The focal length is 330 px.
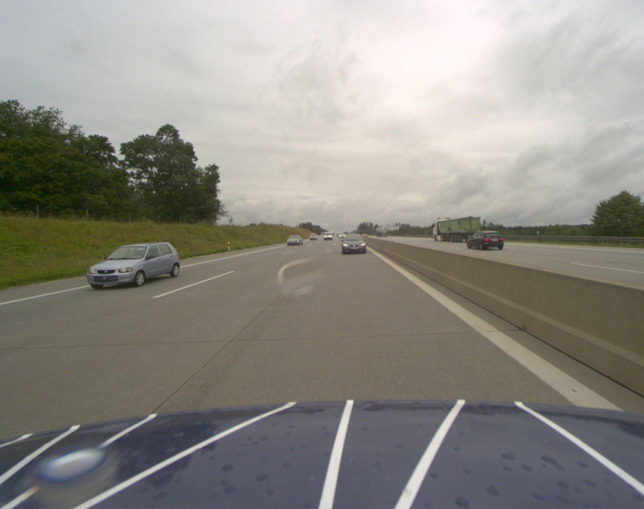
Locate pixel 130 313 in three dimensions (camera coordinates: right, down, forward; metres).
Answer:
(-4.37, 1.33, 8.16)

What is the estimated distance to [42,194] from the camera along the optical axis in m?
32.4

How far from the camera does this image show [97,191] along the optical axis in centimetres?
3605

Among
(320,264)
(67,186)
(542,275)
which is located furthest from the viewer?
(67,186)

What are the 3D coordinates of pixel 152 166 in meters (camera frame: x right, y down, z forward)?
(-27.95, -14.76, 57.10)

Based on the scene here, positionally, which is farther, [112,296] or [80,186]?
[80,186]

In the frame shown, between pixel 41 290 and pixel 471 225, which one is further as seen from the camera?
pixel 471 225

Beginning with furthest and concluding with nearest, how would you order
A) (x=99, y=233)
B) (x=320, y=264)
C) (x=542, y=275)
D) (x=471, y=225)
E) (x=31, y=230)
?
1. (x=471, y=225)
2. (x=99, y=233)
3. (x=31, y=230)
4. (x=320, y=264)
5. (x=542, y=275)

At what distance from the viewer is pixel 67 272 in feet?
54.2

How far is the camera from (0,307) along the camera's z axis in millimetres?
9771

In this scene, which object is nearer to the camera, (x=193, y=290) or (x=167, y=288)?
(x=193, y=290)

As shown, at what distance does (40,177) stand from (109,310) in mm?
32505

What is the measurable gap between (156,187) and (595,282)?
63480 millimetres

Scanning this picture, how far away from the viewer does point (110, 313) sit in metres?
8.17

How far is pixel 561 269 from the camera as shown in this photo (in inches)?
522

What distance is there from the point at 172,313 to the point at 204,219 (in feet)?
184

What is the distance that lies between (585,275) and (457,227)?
33857 millimetres

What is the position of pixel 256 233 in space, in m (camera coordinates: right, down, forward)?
(-13.02, -4.51, 68.90)

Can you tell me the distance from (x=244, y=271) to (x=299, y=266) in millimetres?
2729

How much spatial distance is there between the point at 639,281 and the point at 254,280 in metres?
12.9

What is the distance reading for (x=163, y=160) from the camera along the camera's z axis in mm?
56079

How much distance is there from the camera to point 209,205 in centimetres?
5971

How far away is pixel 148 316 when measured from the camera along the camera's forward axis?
770 cm
